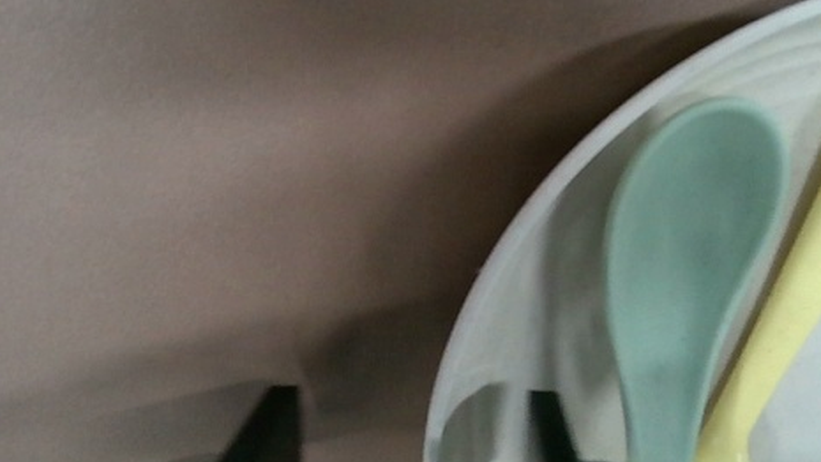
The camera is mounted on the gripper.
In the wrist camera view, aligning the jaws with the spoon at [689, 254] takes a move of 6 centimetres right and 5 centimetres up.
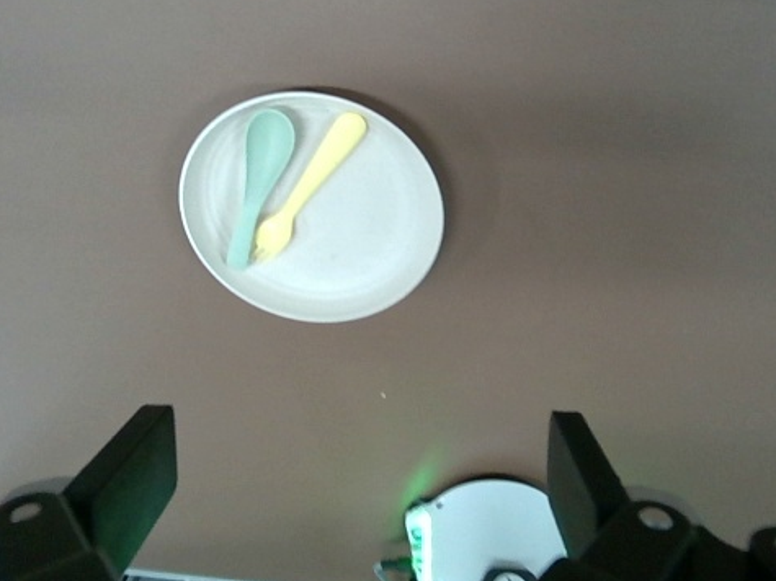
In the wrist camera view, aligning the jaws with the spoon at [258, 181] takes a move of 10 centimetres left and 5 centimetres up.
